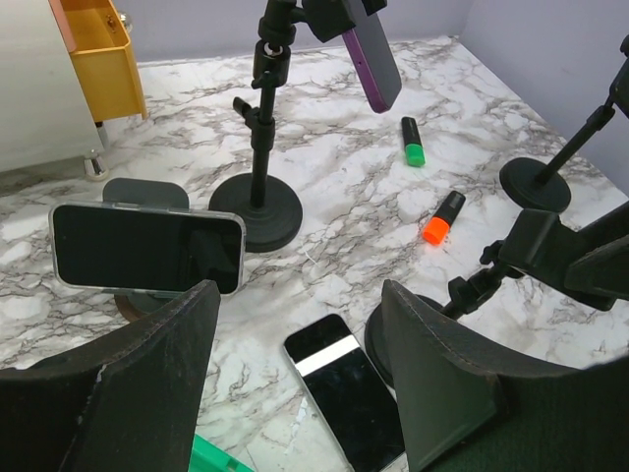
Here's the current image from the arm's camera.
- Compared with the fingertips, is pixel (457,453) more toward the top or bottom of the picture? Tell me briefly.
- Pixel (457,453) is nearer the bottom of the picture than the fingertips.
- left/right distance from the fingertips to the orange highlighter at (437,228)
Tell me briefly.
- I'd say 162 mm right.
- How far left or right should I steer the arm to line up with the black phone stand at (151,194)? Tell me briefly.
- Probably 127 mm left.
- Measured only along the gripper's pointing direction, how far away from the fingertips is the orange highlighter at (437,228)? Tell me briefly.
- 250 mm ahead.
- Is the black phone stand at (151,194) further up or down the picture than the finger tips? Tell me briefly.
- In the picture, the black phone stand at (151,194) appears further up.
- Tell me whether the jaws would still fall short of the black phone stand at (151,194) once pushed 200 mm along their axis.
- No
